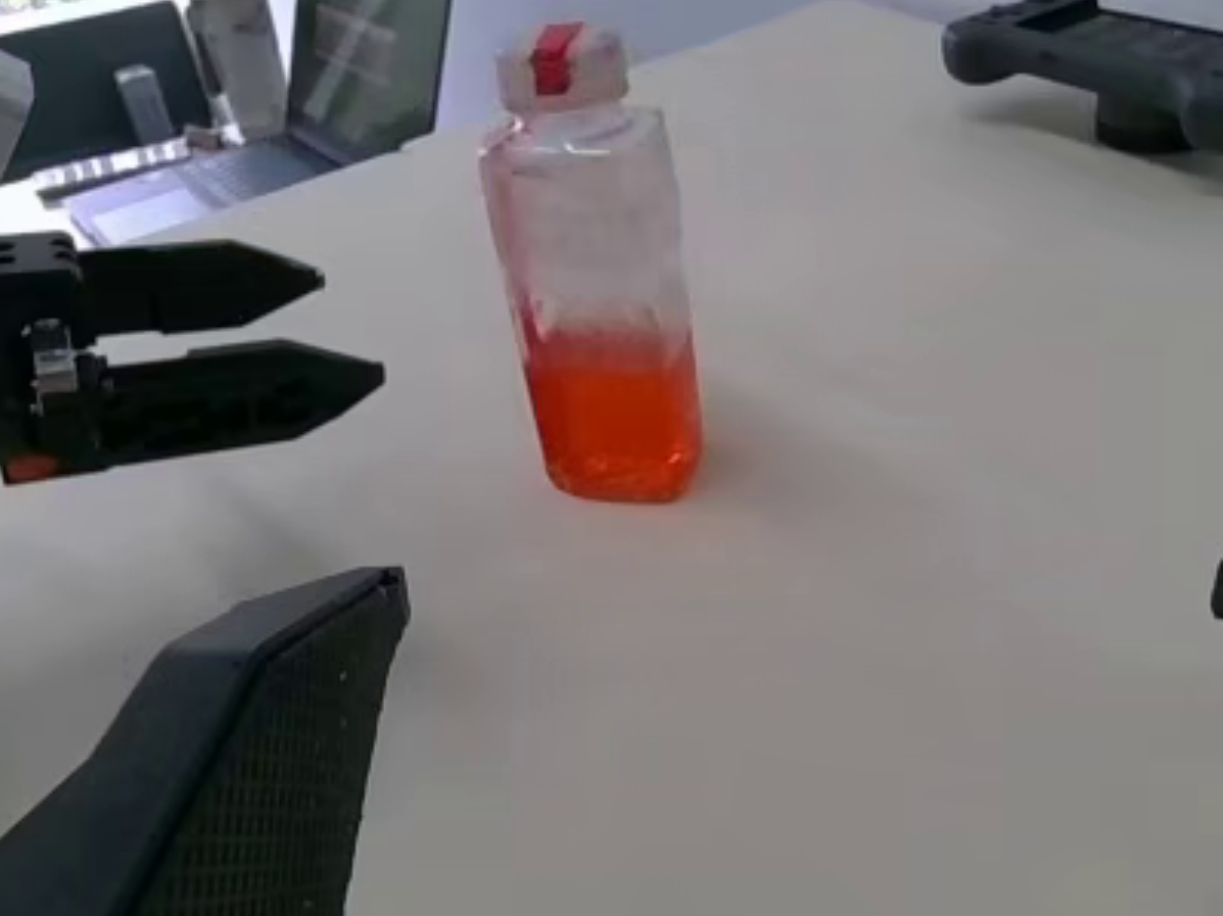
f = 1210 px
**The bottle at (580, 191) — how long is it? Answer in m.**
Approx. 0.161 m

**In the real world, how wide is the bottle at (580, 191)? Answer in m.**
Approx. 0.058 m

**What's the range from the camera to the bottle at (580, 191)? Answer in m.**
Approx. 0.375 m

